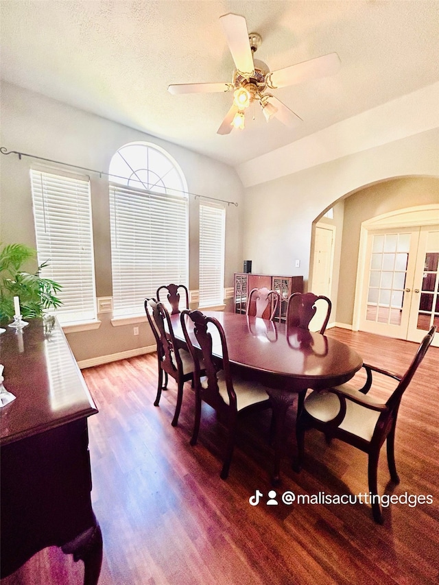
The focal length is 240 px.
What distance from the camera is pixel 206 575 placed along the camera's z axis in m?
1.06

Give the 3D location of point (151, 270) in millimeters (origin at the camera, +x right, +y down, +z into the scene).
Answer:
(-1031, -332, 3578)

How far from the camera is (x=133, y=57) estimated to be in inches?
78.8

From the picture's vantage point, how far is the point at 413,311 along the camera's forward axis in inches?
167

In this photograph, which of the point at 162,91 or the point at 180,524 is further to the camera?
the point at 162,91

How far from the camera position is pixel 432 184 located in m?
3.85

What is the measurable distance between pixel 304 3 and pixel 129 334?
364 cm

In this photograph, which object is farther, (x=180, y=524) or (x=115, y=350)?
(x=115, y=350)

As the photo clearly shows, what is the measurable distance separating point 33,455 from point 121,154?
357 cm

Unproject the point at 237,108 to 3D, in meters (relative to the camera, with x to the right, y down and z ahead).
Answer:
(0.15, -1.53, 1.96)

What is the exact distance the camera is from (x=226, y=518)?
1288 mm

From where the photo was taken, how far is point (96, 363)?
3156mm

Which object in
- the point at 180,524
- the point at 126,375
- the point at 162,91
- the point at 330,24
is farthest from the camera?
the point at 126,375

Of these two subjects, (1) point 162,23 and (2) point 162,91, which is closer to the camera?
(1) point 162,23

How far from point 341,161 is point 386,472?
3.52m

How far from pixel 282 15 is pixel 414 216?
3.85 meters

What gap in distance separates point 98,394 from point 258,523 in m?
1.93

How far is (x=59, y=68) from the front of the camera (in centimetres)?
215

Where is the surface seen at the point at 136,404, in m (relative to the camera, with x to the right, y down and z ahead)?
(-0.81, 1.10, 2.32)

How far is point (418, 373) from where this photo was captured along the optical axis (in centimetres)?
301

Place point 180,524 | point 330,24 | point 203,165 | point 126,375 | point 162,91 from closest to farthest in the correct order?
point 180,524 → point 330,24 → point 162,91 → point 126,375 → point 203,165

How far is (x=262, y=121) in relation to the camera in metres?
2.89

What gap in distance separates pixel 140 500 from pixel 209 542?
0.46 m
